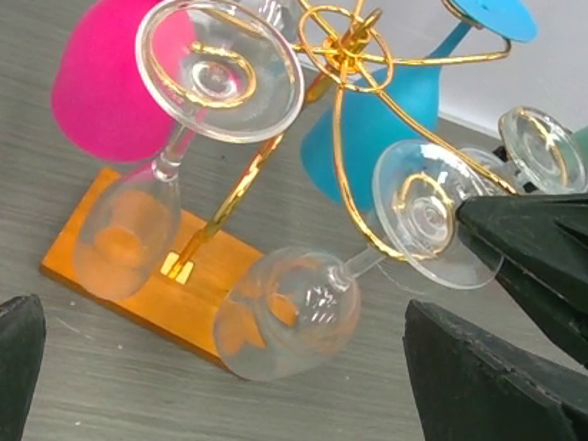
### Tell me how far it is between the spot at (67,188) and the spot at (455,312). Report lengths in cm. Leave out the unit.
44.3

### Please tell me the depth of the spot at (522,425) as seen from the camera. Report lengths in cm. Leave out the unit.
9.3

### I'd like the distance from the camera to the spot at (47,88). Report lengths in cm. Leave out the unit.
61.0

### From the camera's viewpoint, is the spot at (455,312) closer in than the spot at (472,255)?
No.

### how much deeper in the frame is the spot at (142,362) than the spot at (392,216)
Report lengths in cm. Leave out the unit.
26.6

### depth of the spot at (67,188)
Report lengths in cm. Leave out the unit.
56.7

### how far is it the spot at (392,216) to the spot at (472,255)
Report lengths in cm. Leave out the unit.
4.1

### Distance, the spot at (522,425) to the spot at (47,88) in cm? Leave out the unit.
61.2

